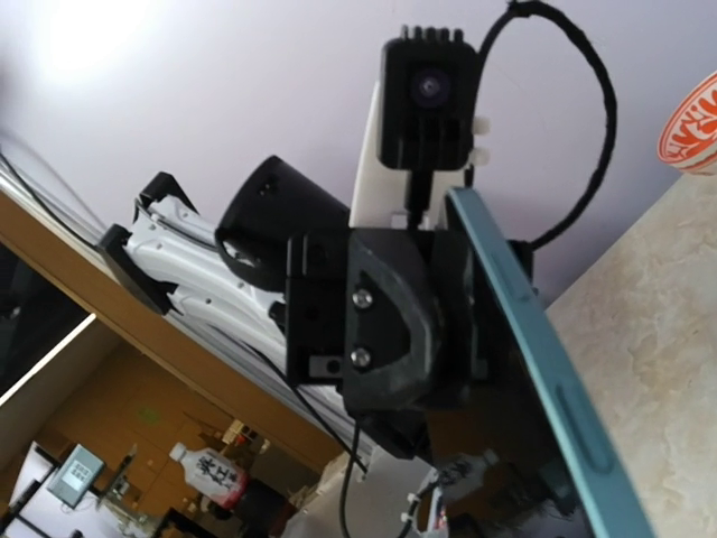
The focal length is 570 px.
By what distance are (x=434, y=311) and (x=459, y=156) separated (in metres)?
0.084

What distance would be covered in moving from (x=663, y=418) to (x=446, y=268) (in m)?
0.283

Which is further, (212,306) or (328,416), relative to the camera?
(328,416)

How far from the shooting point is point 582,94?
1.818 ft

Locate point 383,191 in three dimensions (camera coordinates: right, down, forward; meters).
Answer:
(0.013, -0.032, 0.234)

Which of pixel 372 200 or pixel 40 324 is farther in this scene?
pixel 40 324

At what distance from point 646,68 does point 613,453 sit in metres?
0.574

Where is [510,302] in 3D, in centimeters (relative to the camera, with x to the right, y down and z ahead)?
(2.9, 0.6, 10.2)

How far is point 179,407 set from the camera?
701.1 centimetres

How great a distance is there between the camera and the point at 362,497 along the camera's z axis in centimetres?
71.6

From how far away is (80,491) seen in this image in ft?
10.399

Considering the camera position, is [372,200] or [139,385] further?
[139,385]

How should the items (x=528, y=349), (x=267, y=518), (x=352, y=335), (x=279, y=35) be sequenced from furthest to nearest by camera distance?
1. (x=267, y=518)
2. (x=279, y=35)
3. (x=352, y=335)
4. (x=528, y=349)

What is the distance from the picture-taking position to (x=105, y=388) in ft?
22.283

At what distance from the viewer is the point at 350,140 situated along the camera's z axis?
63.6cm

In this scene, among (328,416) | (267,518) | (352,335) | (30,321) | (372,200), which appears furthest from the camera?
(30,321)

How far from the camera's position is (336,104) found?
2.036ft

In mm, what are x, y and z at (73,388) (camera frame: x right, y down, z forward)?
(-3490, 1485, 6636)

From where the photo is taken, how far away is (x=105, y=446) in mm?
6359

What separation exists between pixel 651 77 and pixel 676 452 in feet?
1.281

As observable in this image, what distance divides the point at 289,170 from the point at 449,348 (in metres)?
0.183

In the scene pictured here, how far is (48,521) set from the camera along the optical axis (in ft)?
10.125

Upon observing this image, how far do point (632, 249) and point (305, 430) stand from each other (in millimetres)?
1343
